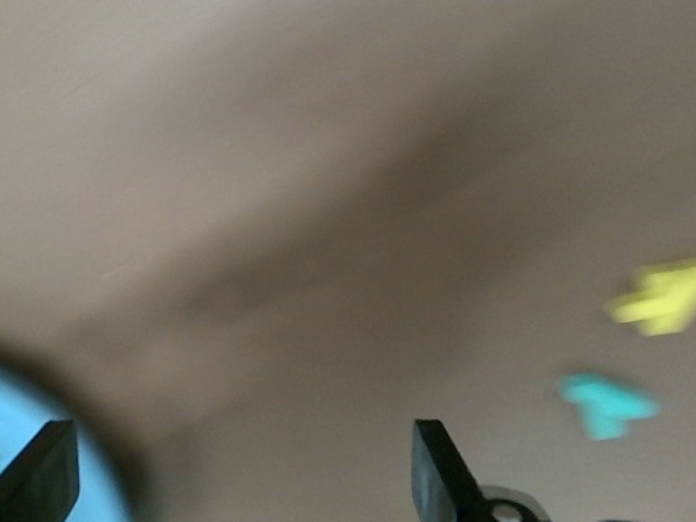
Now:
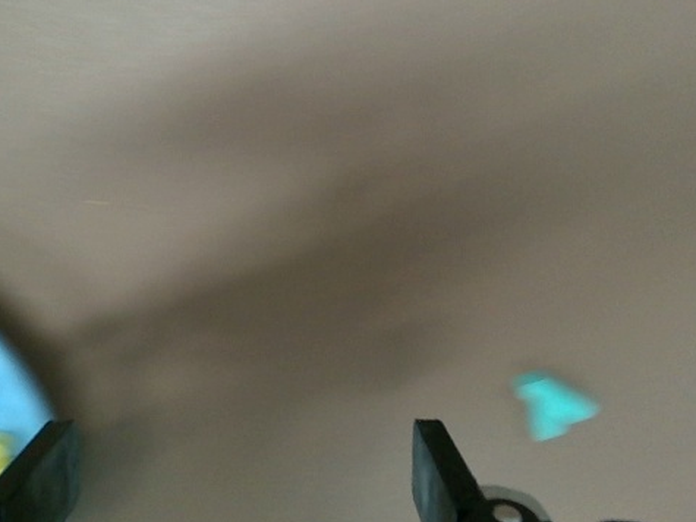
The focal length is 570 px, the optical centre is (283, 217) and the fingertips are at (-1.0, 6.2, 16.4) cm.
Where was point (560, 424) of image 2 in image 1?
[619, 423]
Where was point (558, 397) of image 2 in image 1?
[613, 397]
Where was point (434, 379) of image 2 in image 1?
[478, 378]
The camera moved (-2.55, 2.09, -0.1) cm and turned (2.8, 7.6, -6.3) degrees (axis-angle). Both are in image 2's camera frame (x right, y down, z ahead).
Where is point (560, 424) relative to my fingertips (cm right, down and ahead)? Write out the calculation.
In image 1: (619, 423)
Lens distortion: small
With the camera's turn undone = (619, 423) rotated by (-2.8, -7.6, 6.3) degrees = (505, 471)
Shift in x = 505 - 560 = -55 px
Pixels from centre = 505 - 283 = 222 px
Depth = (focal length * move right - pixels from centre * move ahead) / shift = (570 * (-2.55) - 222 * (-0.1)) / (-55) = (-1453.5 - (-22.2)) / (-55) = -1431.3 / (-55) = 26.0 cm
Right of the camera: about 12.8 cm
Down from the camera: about 9.5 cm
From the fingertips = (right, down, depth) - fingertips = (12.8, 9.5, 26.0) - (-1.0, 6.2, 16.4) = (13.8, 3.3, 9.6) cm
Is that point where the fingertips would close? no
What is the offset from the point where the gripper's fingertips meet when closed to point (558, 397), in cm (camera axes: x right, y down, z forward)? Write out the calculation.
In image 1: (613, 397)
Lens distortion: small
With the camera's turn undone = (613, 397) rotated by (-2.8, -7.6, 6.3) degrees = (502, 446)
Shift in x = 502 - 558 = -56 px
Pixels from centre = 502 - 283 = 219 px
Depth = (focal length * move right - pixels from centre * move ahead) / shift = (570 * (-2.55) - 219 * (-0.1)) / (-56) = (-1453.5 - (-21.9)) / (-56) = -1431.6 / (-56) = 25.6 cm
Right of the camera: about 12.5 cm
Down from the camera: about 8.1 cm
From the fingertips = (right, down, depth) - fingertips = (12.5, 8.1, 25.6) - (-1.0, 6.2, 16.4) = (13.5, 1.9, 9.2) cm
Is that point where the fingertips would close? no
